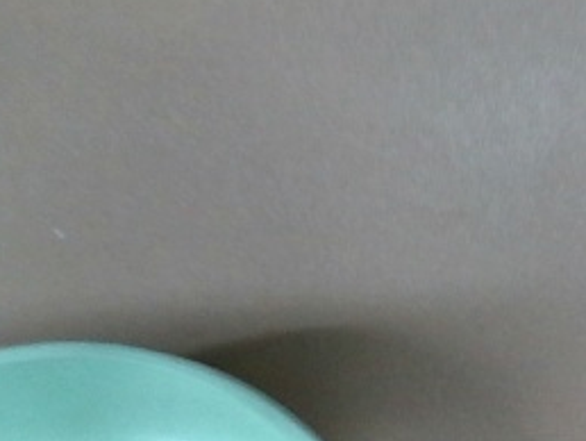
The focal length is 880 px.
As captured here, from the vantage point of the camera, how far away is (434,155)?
0.213m

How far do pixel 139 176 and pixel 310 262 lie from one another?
0.046 meters

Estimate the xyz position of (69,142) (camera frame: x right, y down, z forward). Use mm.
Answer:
(-52, -18, 226)

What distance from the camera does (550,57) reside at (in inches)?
8.26

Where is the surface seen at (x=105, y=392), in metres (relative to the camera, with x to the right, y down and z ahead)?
(-0.041, 0.039, 0.204)

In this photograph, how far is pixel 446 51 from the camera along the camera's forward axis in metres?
0.213

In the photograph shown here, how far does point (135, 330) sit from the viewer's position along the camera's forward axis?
22.3cm

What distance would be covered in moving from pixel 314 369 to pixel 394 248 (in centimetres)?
3.6

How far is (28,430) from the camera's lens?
21.0cm

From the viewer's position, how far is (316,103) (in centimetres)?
21.7

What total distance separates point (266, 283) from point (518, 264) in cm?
6.2

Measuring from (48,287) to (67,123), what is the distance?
0.130ft

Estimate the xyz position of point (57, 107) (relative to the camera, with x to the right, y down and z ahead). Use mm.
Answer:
(-55, -27, 226)

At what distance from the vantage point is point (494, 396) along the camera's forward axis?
0.210 metres

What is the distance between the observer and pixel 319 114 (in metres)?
0.217

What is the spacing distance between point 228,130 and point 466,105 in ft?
0.190

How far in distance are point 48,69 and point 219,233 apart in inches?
2.21

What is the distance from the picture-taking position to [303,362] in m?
0.218
